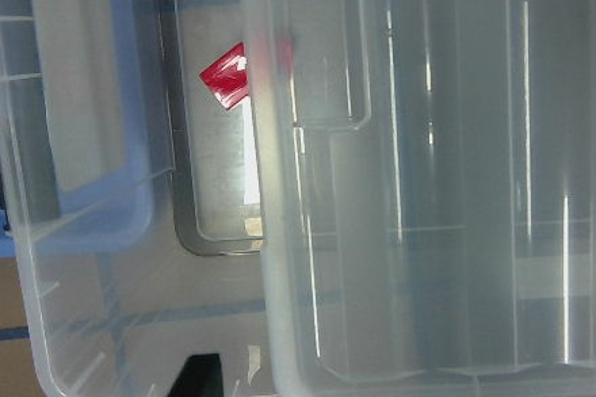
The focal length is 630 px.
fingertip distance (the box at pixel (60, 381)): 22.1 centimetres
